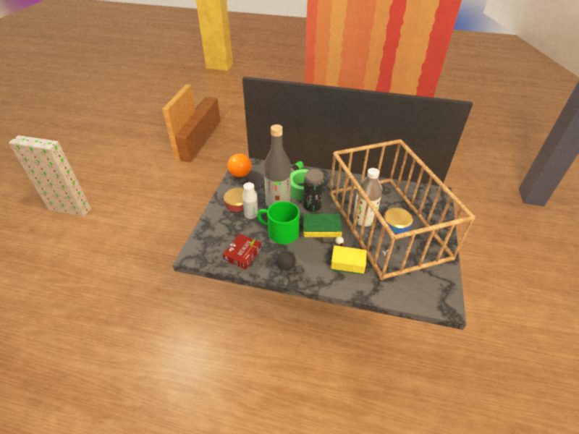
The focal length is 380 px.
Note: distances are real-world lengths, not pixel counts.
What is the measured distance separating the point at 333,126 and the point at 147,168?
1.644m

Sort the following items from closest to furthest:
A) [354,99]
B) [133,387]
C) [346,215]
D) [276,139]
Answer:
[276,139]
[346,215]
[354,99]
[133,387]

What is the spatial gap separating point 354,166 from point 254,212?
547 millimetres

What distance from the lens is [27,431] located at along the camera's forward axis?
1.434 m

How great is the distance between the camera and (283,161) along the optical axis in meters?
1.041

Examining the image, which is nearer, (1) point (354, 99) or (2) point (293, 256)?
(2) point (293, 256)

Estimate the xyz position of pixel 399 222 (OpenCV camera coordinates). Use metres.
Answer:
(0.324, 0.016, 1.120)

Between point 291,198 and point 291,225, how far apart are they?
0.679 feet

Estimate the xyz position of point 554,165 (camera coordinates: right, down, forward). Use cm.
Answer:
(150.1, -29.4, 214.9)

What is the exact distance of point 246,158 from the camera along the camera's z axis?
128.8 cm

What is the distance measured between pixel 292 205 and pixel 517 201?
192.0 cm

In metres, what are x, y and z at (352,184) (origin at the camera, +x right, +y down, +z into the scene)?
(0.177, -0.090, 1.061)

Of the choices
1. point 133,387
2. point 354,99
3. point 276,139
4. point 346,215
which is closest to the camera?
point 276,139

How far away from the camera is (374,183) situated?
1.043 meters

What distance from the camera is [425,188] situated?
128.7cm

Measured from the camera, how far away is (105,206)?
2.328 metres

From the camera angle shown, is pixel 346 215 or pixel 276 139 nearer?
pixel 276 139

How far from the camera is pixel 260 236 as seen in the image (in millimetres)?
1125

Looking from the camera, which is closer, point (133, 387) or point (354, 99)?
point (354, 99)

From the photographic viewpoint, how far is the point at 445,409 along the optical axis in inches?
58.97

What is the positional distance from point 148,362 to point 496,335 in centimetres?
155.6

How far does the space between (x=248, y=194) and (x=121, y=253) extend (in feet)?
4.137

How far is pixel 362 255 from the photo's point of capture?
102.2 centimetres
